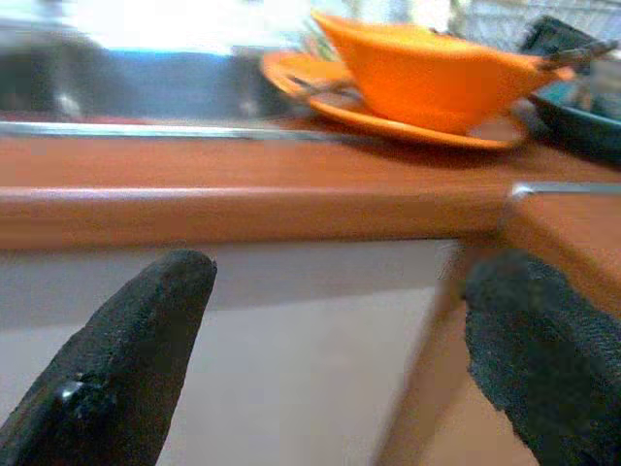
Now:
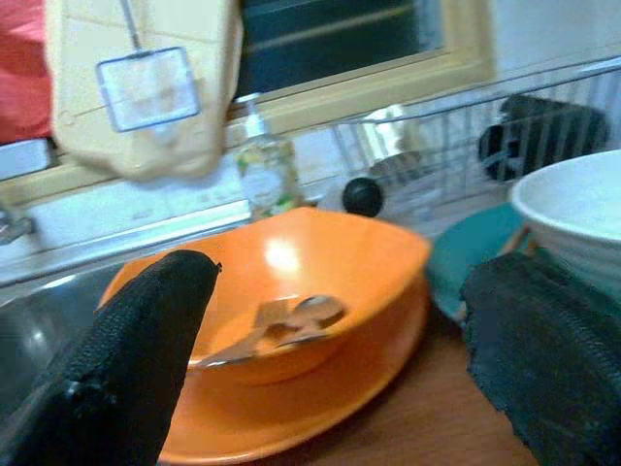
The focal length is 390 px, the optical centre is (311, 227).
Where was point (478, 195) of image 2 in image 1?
hidden
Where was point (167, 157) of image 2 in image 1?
out of view
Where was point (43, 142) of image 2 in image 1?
out of view
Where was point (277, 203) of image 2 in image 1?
hidden
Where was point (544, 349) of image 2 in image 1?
on the gripper
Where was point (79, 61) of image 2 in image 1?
out of view
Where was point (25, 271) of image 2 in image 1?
[36, 23]
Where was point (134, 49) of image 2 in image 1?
out of view
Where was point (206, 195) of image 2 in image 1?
[248, 12]
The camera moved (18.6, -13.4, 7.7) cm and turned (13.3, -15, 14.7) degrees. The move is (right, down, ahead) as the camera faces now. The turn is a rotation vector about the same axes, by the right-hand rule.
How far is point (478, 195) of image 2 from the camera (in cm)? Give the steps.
Match in image 1: hidden, so can't triangulate
Depth ≈ 42.3 cm
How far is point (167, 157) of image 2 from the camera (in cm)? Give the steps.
Match in image 1: out of view, so can't triangulate
Depth ≈ 62.4 cm
